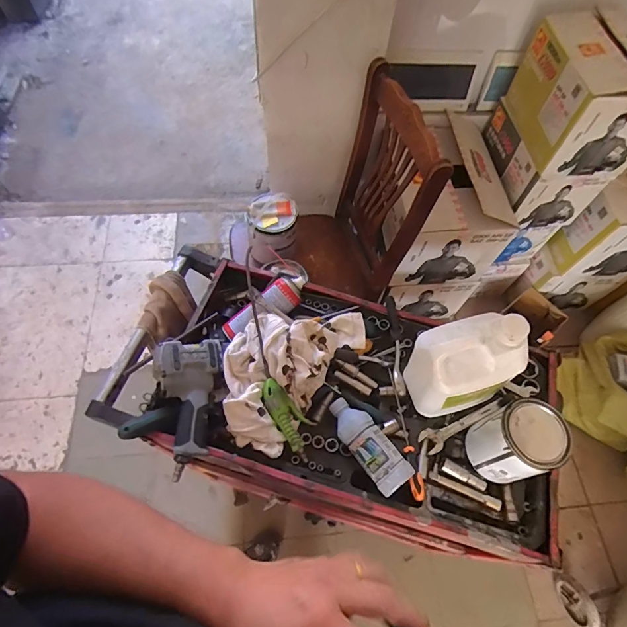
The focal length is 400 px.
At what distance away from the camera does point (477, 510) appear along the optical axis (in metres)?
0.678

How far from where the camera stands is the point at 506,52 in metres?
1.240

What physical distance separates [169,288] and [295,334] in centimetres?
28.5

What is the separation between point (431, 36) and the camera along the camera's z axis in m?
1.178

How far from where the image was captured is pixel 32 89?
1.949m

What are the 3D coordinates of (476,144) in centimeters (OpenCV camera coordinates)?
(54.1, -56.0, 131.8)

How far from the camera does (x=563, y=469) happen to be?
1492 mm

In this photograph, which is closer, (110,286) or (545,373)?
(545,373)

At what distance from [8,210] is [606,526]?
263.0cm

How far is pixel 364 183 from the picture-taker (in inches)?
48.70

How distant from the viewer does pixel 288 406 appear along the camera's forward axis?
700mm

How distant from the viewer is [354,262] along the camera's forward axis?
1.358 meters

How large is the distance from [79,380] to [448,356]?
4.666 feet

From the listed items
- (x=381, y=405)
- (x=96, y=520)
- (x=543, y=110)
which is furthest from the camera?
(x=543, y=110)

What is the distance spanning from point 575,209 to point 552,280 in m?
0.331

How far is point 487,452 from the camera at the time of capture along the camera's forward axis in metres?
0.644

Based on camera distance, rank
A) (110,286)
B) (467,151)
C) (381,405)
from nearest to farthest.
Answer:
(381,405) → (467,151) → (110,286)

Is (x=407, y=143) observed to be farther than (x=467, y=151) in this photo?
No

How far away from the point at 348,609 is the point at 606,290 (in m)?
1.775

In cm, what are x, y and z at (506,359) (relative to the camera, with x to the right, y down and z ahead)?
(28.0, 6.7, 57.6)

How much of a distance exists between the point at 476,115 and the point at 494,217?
0.493m

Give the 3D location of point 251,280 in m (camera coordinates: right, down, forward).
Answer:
(-0.125, -0.068, 0.814)

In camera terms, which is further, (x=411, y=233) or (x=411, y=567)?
(x=411, y=567)
